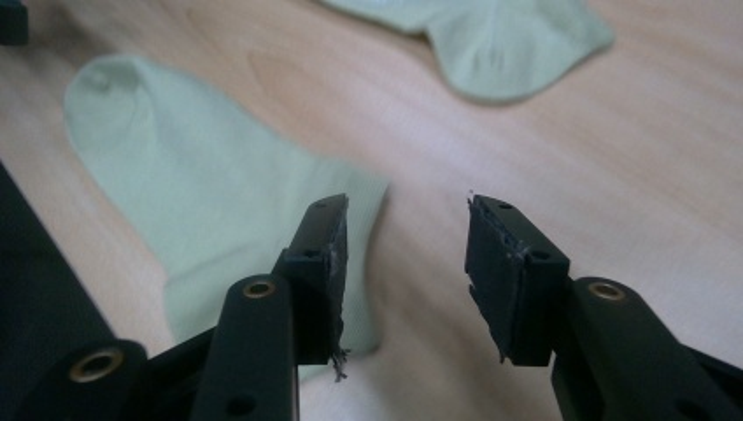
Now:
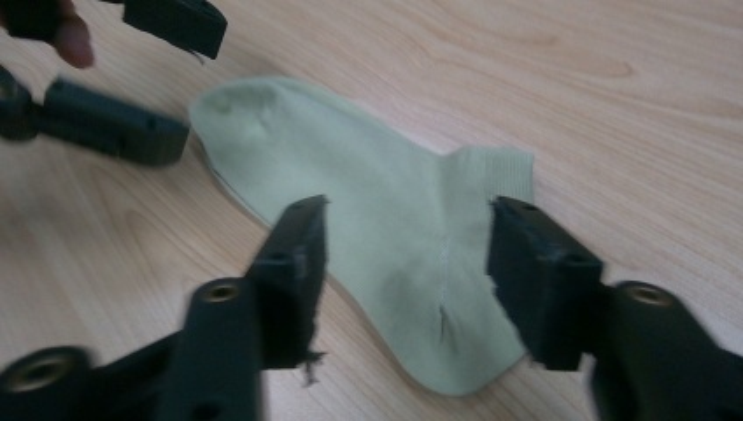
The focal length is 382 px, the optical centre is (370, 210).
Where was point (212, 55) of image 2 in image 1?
moved
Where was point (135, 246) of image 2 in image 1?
[198, 34]
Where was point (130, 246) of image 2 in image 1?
[193, 34]
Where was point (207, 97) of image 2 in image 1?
moved
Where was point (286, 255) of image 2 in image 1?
on the gripper
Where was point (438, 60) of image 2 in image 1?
out of view
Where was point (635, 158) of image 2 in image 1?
out of view
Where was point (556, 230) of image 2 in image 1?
on the gripper
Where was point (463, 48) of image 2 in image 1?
out of view
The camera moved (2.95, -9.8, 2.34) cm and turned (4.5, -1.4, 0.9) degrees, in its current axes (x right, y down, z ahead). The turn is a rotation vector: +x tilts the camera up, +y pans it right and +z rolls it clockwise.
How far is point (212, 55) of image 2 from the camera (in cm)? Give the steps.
Same point in image 1: it moved, so can't triangulate
Depth: about 18.7 cm
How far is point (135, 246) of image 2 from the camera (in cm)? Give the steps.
Same point in image 1: (198, 34)
Lens distortion: small
With the camera's turn undone = (198, 34) rotated by (-4.5, 1.4, -0.9) degrees = (212, 73)
Disparity in y = 73 - 246 = -173 px
Pixels from centre = 73 - 210 = -137 px
Depth = (focal length * move down - pixels from centre * move ahead) / disparity = (382 * (-9.8) - (-137) * 2.34) / (-173) = (-3743.6 - (-320.58)) / (-173) = -3423.02 / (-173) = 19.8 cm
